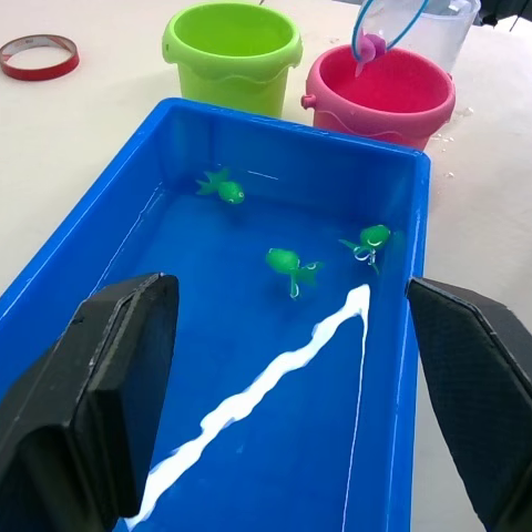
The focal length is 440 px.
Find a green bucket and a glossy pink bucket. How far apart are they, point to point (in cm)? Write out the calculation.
Green bucket: at (232, 61), depth ~ 31.4 cm
Glossy pink bucket: at (400, 100), depth ~ 36.5 cm
Gap across the image ~ 13.8 cm
Depth gap = 36.5 - 31.4 = 5.1 cm
Distance = sqrt(gap across the image**2 + depth gap**2) = sqrt(13.8**2 + 5.1**2) = 14.7 cm
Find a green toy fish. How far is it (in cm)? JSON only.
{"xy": [372, 237], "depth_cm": 29.6}
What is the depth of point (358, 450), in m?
0.205
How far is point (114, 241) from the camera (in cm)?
26.8
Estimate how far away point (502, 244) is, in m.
0.337
